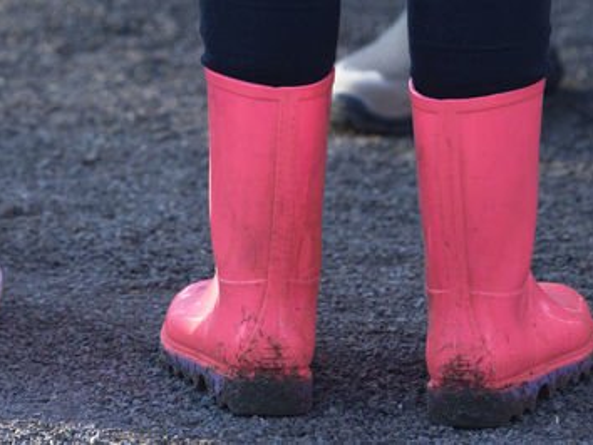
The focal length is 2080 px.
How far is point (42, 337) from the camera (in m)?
1.388
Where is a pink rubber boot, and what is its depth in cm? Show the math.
Position in the image: (491, 263)
Edges: (471, 99), (508, 420)
Apparent size = sqrt((508 - 471)^2 + (420 - 99)^2) = 323 px
Real size ≈ 19.0 cm
Depth = focal length * real size / apparent size = 2080 * 19.0 / 323 = 122.4 cm
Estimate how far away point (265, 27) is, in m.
1.177
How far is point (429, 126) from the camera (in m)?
1.188
